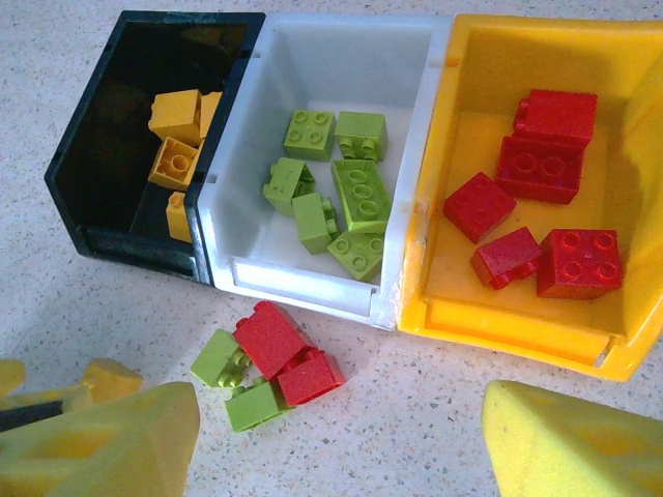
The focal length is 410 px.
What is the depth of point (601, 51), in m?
0.219
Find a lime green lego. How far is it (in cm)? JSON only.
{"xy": [357, 180], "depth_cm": 27.3}
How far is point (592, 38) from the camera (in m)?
0.214
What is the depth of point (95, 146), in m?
0.289
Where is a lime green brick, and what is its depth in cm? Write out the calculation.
Position in the image: (291, 181)
Edges: (271, 203), (305, 163)
Apparent span = √((305 - 271)² + (203 - 163)²) = 52 px
True span ≈ 3.6 cm
Distance = focal length · true span / apparent span = 410 · 3.6 / 52 = 28.4 cm
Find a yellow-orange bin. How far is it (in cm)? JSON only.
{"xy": [500, 57], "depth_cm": 23.9}
